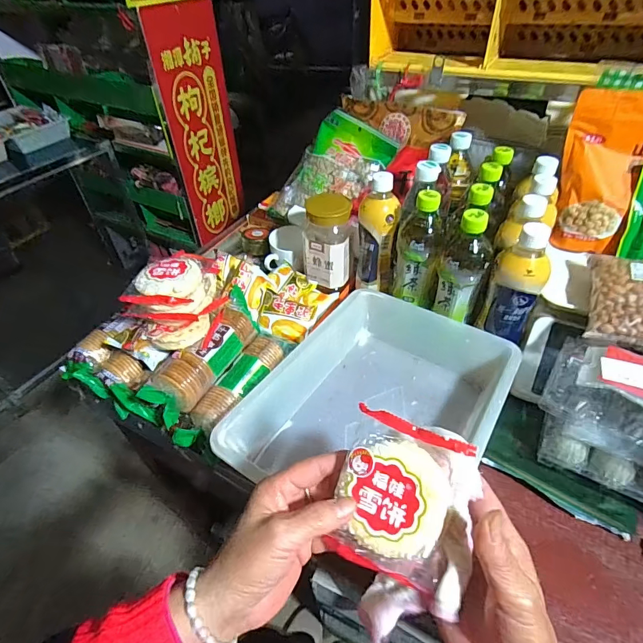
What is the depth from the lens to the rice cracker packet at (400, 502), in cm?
27.3
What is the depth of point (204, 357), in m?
0.49
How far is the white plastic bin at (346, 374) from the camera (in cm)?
49.4
